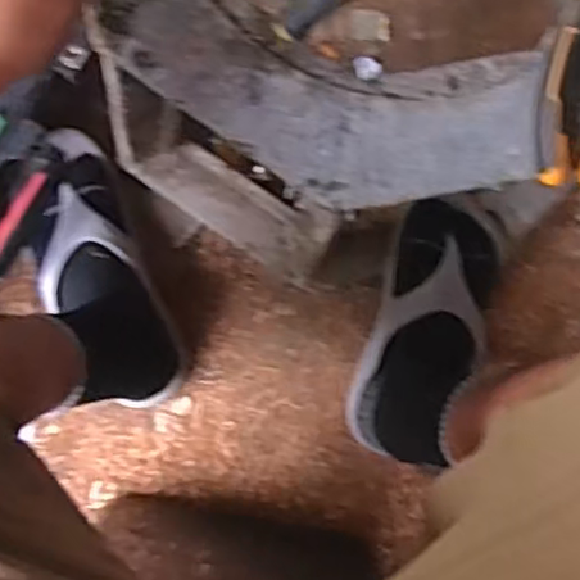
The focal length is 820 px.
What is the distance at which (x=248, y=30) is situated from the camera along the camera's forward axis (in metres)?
0.454

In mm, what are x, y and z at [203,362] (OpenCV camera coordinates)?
(-85, 69, 833)

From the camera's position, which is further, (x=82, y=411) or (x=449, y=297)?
(x=82, y=411)

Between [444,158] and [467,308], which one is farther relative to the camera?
[467,308]

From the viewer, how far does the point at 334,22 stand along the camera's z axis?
78.7 cm

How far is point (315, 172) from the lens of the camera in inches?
17.90

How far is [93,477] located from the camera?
82.9cm

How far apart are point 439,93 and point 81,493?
55.8 cm

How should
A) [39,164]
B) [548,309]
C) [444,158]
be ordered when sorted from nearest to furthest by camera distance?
[444,158] < [39,164] < [548,309]

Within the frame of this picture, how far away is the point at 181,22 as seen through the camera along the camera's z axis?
451mm

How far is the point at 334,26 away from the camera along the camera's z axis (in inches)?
31.02

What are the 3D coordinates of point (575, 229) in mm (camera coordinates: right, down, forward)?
(285, -61, 806)

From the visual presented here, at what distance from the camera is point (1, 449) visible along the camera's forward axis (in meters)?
0.455

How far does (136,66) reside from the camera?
45.2 cm

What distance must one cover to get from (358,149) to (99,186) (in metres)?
0.374

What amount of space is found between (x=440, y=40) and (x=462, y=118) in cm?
39.1

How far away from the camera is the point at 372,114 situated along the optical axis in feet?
1.484

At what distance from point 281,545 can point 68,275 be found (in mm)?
378

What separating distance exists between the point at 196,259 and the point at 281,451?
20.6cm

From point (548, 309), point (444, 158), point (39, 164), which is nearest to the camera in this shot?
point (444, 158)

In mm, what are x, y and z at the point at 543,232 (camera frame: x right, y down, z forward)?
(251, -57, 804)

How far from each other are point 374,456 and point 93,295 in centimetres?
31.0
